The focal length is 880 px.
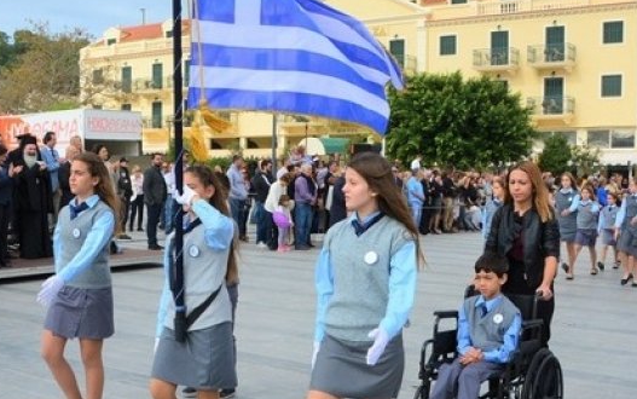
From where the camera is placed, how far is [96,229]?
5.40 meters

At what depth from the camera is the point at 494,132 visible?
154ft

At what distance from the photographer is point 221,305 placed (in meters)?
4.74

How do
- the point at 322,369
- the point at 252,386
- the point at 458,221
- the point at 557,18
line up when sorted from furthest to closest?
the point at 557,18 > the point at 458,221 > the point at 252,386 > the point at 322,369

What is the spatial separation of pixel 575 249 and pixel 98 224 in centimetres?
1297

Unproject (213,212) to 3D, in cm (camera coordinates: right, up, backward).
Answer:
(-57, -7, -469)

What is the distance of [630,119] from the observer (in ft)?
172

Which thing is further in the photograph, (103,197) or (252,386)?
(252,386)

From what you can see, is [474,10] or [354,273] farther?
[474,10]

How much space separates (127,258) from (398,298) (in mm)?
11263

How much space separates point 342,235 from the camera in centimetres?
444

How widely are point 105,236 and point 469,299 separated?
236 cm

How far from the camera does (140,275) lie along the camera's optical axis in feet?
47.5

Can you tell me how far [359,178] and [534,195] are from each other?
248cm

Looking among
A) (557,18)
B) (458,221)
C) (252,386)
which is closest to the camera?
(252,386)

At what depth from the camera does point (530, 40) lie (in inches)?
2127

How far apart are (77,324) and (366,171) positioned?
2263 mm

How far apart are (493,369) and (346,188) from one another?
1736 mm

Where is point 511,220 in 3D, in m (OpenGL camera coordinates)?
(1.37, -0.15, -6.41)

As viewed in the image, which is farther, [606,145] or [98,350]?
[606,145]

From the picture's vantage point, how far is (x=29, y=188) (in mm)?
13362

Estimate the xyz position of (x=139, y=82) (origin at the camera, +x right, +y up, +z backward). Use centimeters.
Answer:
(-1332, 871, -6444)

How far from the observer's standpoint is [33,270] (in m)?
12.8
